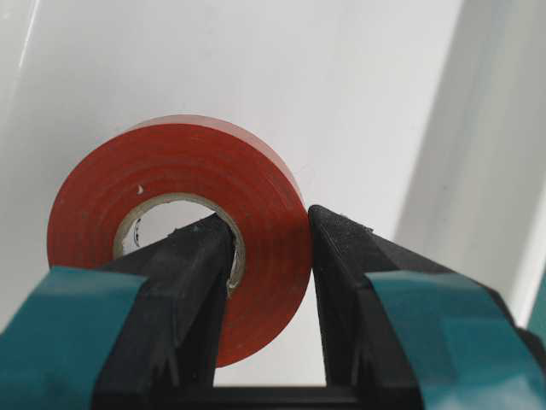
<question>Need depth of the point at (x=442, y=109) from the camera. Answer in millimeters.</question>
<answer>215</answer>
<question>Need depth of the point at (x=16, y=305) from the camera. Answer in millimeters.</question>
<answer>216</answer>
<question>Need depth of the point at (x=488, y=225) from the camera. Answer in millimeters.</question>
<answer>196</answer>
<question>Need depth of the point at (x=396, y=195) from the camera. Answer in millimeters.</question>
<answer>216</answer>
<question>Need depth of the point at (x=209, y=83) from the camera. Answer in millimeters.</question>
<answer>213</answer>
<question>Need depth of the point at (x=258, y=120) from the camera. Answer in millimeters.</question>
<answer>214</answer>
